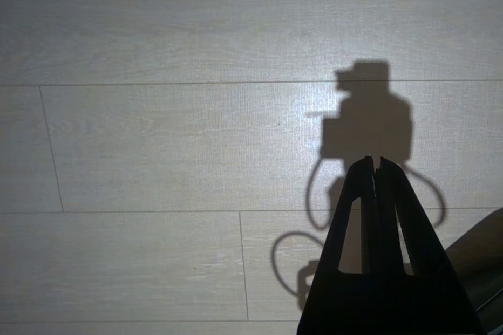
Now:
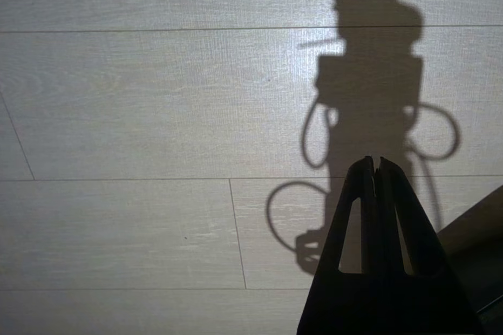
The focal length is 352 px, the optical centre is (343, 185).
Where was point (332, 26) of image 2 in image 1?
[333, 81]
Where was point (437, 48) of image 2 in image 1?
[421, 98]
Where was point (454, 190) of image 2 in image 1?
[442, 221]
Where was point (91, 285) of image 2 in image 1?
[99, 317]
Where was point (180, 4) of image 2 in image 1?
[209, 63]
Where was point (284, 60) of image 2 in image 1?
[292, 108]
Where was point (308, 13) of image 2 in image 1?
[314, 70]
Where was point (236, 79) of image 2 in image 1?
[251, 123]
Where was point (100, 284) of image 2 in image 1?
[107, 315]
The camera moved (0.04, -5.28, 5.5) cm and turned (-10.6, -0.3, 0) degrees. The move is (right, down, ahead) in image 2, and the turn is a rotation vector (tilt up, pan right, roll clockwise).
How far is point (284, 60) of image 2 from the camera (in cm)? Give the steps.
Match in image 1: (292, 108)
Lens distortion: small
Without the rotation = (292, 108) rotated by (10.6, 0.3, 0) degrees = (291, 36)
Shift in y = 36 - 60 = -24 px
Pixels from centre = 36 - 185 = -149 px
Depth = (focal length * move down - pixels from centre * move ahead) / shift = (352 * (-5.28) - (-149) * 5.5) / (-24) = (-1858.56 - (-819.5)) / (-24) = -1039.06 / (-24) = 43.3 cm
